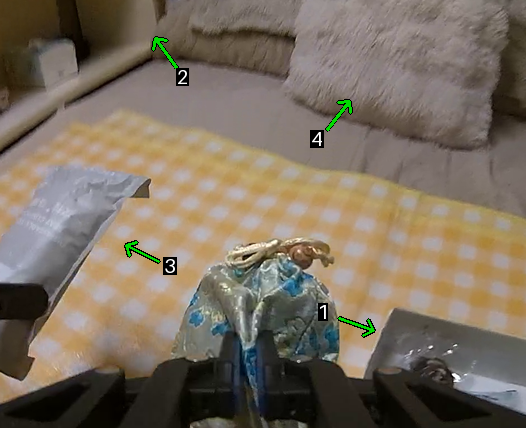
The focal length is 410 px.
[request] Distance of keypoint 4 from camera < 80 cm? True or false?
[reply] true
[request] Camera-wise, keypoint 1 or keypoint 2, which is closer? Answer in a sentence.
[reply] Keypoint 1 sits closer.
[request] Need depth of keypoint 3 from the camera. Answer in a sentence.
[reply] It's 42.2 cm away.
